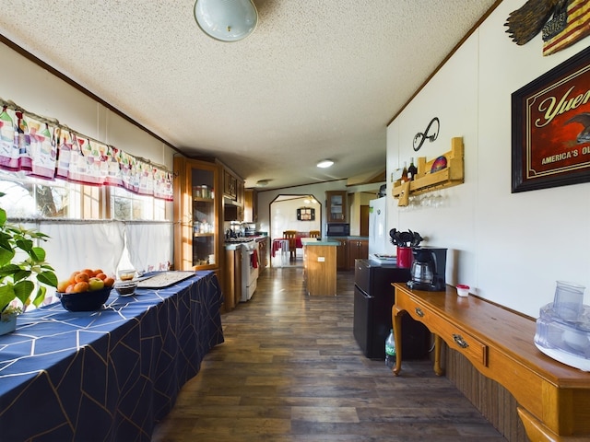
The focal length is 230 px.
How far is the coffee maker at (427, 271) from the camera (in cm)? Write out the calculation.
Opposite edges: (427, 247), (427, 290)
True size: about 30.3 cm
Apparent size = 290 - 247 = 43 px
Distance = focal length * true size / apparent size = 230 * 30.3 / 43 = 162.1 cm
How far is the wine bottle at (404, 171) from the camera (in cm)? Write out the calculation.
Opposite edges: (404, 161), (405, 181)
True size: about 20.7 cm
Apparent size = sqrt((405 - 404)^2 + (181 - 161)^2) = 20 px
Distance = focal length * true size / apparent size = 230 * 20.7 / 20 = 238.1 cm
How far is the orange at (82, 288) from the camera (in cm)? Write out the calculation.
Opposite edges: (73, 288), (89, 286)
True size: about 8.5 cm
Apparent size = sqrt((89 - 73)^2 + (288 - 286)^2) = 16 px
Distance = focal length * true size / apparent size = 230 * 8.5 / 16 = 122.2 cm
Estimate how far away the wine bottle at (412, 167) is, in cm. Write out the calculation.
Opposite edges: (413, 157), (411, 180)
True size: about 21.8 cm
Apparent size = sqrt((413 - 411)^2 + (180 - 157)^2) = 23 px
Distance = focal length * true size / apparent size = 230 * 21.8 / 23 = 218.0 cm
